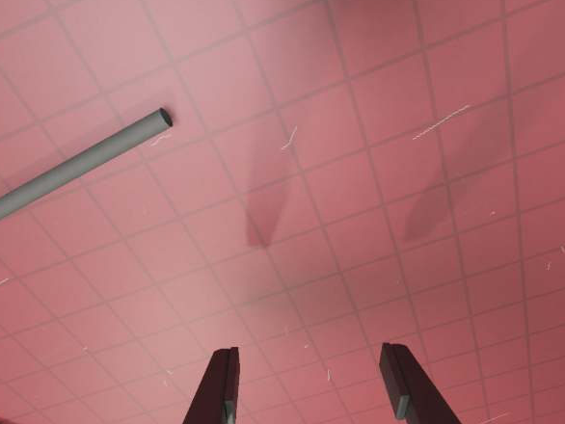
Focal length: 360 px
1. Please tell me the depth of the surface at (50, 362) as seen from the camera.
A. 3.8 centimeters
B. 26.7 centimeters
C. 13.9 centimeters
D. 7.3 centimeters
C. 13.9 centimeters
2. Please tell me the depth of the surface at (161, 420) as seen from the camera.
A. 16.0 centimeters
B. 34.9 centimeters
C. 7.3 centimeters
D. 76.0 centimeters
A. 16.0 centimeters
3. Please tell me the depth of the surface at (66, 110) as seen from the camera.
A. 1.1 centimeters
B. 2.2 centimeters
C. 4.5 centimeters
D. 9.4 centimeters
D. 9.4 centimeters
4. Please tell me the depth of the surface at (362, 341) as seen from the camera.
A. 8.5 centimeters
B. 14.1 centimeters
B. 14.1 centimeters
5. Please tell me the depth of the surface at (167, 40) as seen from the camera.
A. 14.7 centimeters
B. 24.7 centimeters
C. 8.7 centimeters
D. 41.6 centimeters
C. 8.7 centimeters
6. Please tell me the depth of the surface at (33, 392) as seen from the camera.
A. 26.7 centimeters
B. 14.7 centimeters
B. 14.7 centimeters
